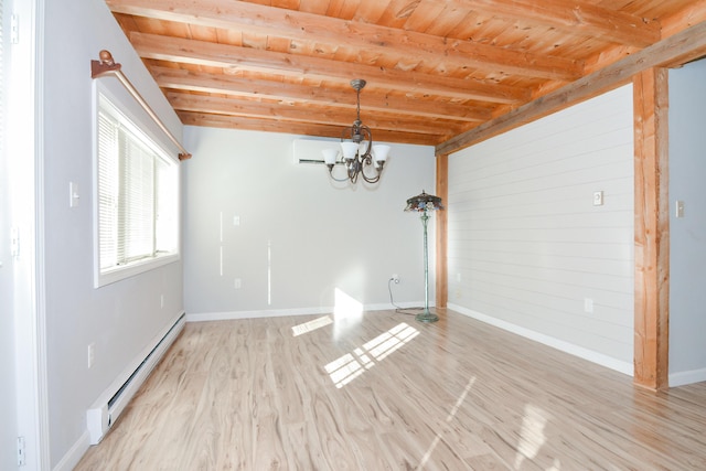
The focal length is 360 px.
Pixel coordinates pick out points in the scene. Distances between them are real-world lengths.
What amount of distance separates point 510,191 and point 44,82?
157 inches

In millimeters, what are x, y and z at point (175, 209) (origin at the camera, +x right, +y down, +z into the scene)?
(-2004, -300, 4121)

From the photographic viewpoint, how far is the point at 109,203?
2.41 m

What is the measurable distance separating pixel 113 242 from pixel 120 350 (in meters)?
0.71

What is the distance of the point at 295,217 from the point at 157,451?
3.32 meters

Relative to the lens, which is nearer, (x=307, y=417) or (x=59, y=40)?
(x=59, y=40)

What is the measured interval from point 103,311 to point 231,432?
39.6 inches

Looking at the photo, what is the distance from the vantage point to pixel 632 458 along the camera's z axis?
1.76 meters

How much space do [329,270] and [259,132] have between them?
6.68ft

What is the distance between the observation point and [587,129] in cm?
315

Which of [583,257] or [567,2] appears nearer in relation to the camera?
[567,2]

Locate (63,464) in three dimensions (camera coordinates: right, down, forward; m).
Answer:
(-1.28, 1.01, 1.61)

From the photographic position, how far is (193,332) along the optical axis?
13.1 ft

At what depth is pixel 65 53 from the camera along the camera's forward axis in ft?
5.46

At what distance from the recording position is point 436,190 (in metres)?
5.42

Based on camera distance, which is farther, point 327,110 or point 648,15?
point 327,110

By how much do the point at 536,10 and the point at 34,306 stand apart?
3017 mm

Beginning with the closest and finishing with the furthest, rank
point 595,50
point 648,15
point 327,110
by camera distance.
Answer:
point 648,15 → point 595,50 → point 327,110

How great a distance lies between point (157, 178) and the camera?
370 cm

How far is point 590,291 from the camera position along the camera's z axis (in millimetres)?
3119

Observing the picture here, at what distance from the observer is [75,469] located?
1.69m

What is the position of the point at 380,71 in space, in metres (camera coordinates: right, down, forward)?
(0.24, -1.48, 3.28)

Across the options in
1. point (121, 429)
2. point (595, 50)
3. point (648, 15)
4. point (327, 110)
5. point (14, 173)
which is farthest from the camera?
point (327, 110)
